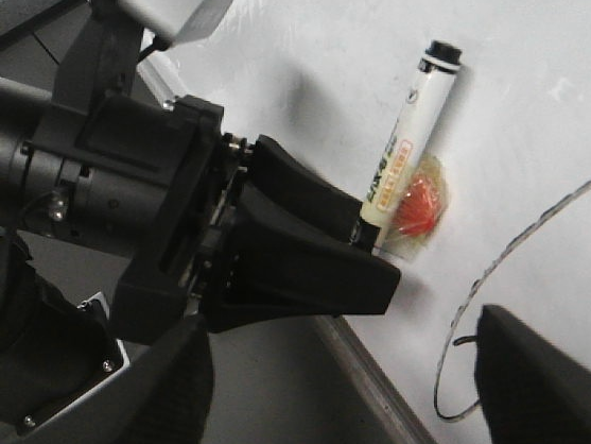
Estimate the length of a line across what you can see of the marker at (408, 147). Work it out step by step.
Physical span ≈ 1.5 cm
Opposite edges: (389, 140), (422, 153)
Apparent span = √((422 - 389)² + (153 - 140)²) = 35 px
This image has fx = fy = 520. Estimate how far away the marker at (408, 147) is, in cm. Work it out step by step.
Distance = focal length × physical span / apparent span = 520 × 1.5 / 35 = 22.3 cm
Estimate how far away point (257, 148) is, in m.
0.241
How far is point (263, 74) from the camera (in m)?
0.363
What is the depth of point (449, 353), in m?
0.240
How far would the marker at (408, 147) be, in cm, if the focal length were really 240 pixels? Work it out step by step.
Distance = focal length × physical span / apparent span = 240 × 1.5 / 35 = 10.3 cm
